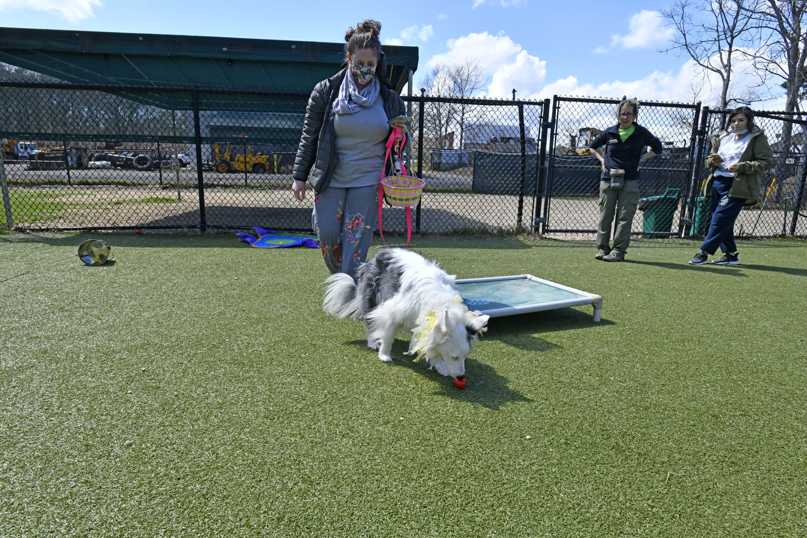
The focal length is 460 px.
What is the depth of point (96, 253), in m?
5.066
